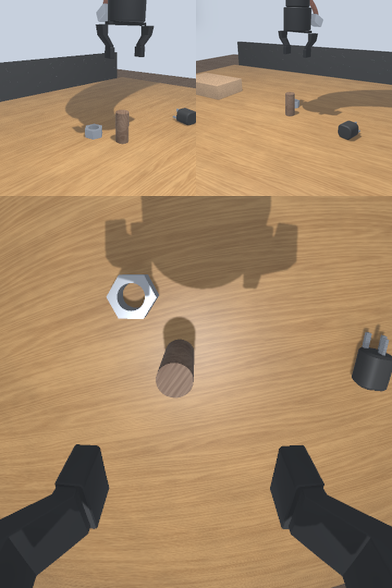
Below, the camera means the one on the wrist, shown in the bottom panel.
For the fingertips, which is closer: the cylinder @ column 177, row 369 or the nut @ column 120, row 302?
The cylinder
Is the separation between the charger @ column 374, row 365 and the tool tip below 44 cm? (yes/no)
Yes
